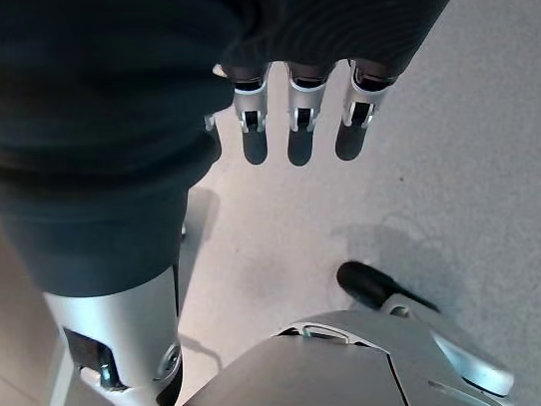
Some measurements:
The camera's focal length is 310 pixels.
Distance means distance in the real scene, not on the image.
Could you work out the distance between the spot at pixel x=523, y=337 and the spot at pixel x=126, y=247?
~65.0 cm
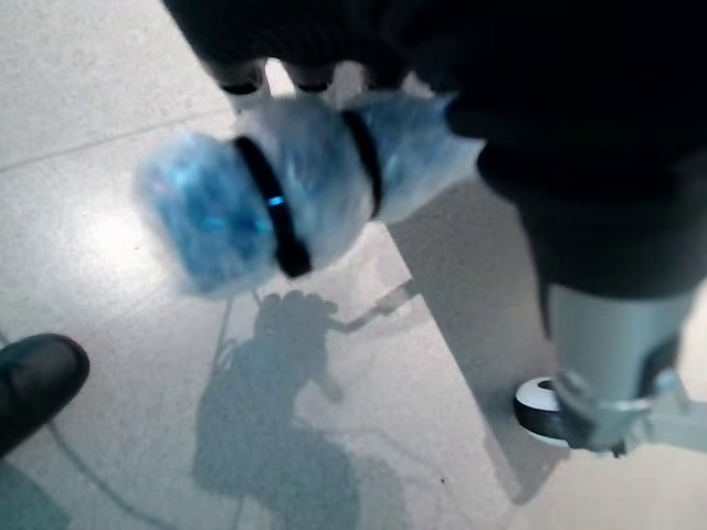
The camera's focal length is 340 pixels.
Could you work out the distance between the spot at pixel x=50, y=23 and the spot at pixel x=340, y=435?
~57.8 cm
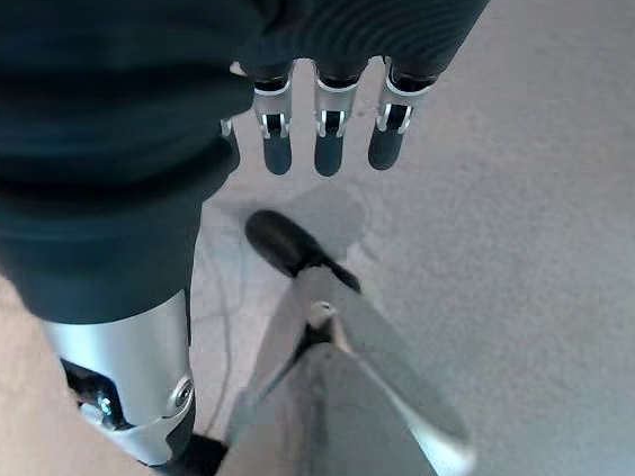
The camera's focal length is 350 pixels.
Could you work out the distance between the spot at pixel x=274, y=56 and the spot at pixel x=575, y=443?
~62.6 cm
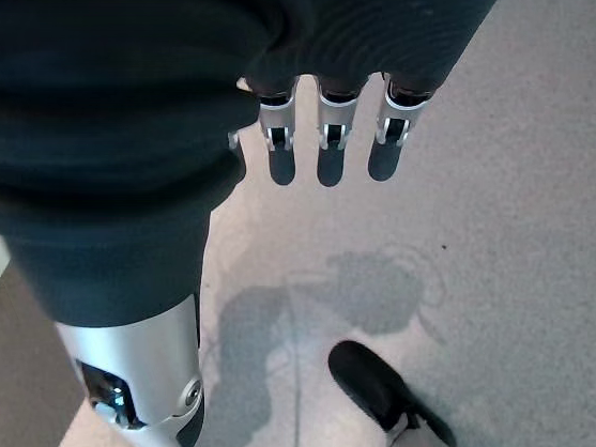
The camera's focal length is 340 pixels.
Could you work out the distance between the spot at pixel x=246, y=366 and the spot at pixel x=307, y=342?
~10.9 cm
